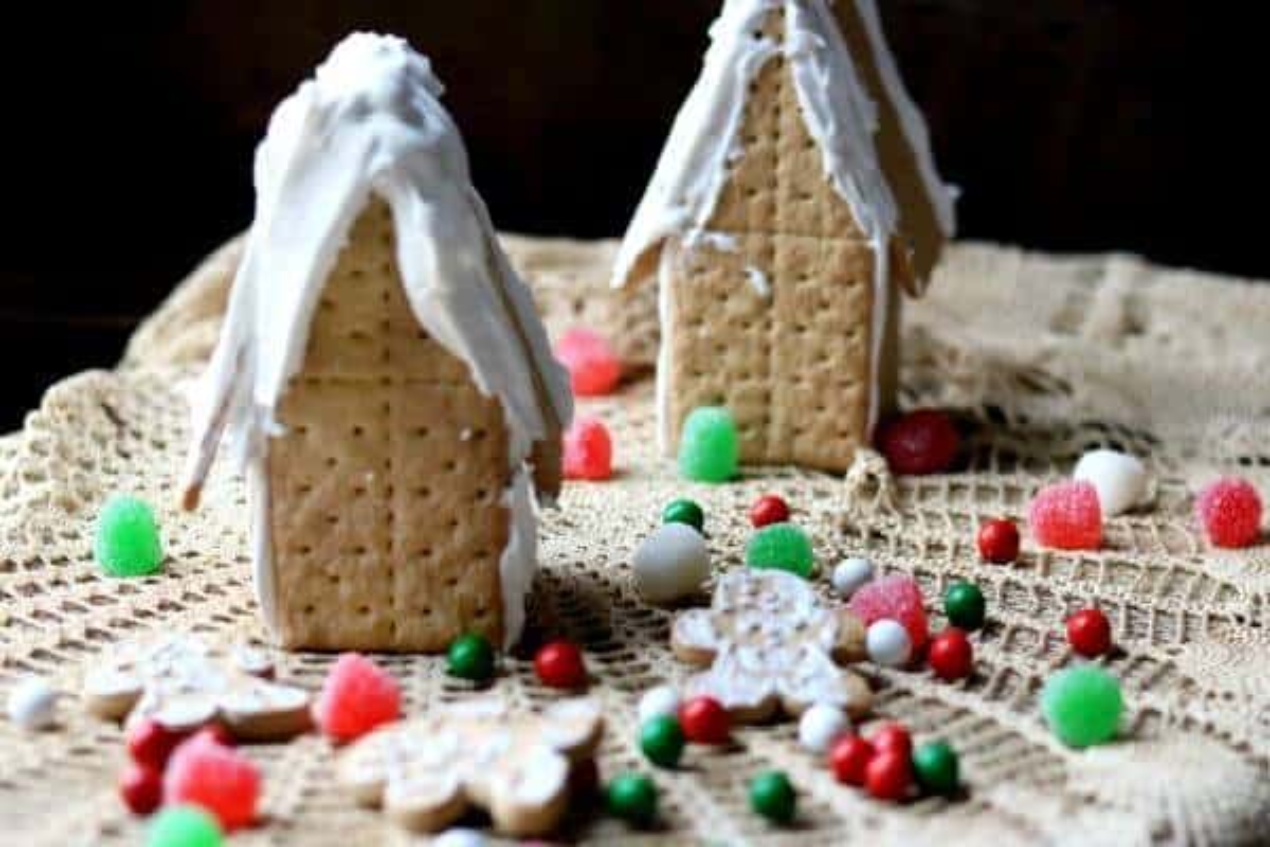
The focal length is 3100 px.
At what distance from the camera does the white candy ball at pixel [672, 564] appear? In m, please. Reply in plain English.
From the viewpoint of this photo, the white candy ball at pixel [672, 564] is 0.770m away.
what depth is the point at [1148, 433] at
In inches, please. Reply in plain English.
Relative to the camera, the point at [1148, 433] sits at a depth of 36.7in.
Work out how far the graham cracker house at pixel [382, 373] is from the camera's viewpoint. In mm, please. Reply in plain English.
From the lens, the graham cracker house at pixel [382, 373] is about 725mm away.
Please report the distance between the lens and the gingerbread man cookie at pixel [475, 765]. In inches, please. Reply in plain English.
The distance from the camera to the gingerbread man cookie at pixel [475, 765] is 26.5in.
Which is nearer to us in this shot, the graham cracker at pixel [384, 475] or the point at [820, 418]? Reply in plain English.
Out of the graham cracker at pixel [384, 475] and the point at [820, 418], closest to the camera is the graham cracker at pixel [384, 475].
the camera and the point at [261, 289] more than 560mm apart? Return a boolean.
True
